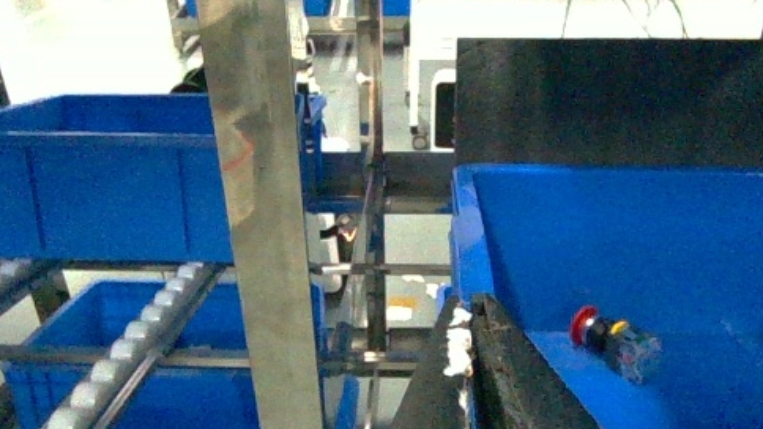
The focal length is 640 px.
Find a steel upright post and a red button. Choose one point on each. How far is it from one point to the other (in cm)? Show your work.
Steel upright post: pixel (260, 256), depth ≈ 30.0 cm
Red button: pixel (614, 339), depth ≈ 54.0 cm
Offset in the image plane ≈ 26.0 cm
Depth offset = 54.0 − 30.0 = 24.0 cm
Total distance = √(offset in the image plane² + depth offset²) = √(26.0² + 24.0²) = 35.4 cm
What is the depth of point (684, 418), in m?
0.504
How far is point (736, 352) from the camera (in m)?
0.572
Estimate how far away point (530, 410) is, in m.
0.074
